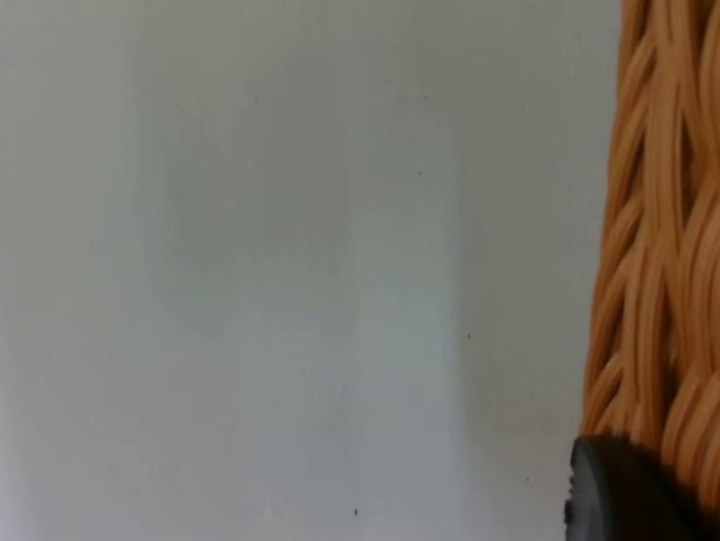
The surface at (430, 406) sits 24.8 cm from the camera.
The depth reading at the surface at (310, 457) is 23.1 cm.
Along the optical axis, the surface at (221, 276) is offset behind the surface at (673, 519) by 9.6 cm.
